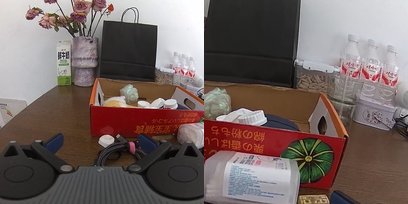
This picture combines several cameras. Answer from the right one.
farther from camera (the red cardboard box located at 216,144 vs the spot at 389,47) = the spot at 389,47
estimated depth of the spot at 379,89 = 23.8 in
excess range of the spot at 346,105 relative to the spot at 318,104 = 2.9 in
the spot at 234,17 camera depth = 20.3 in
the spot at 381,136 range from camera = 18.5 in
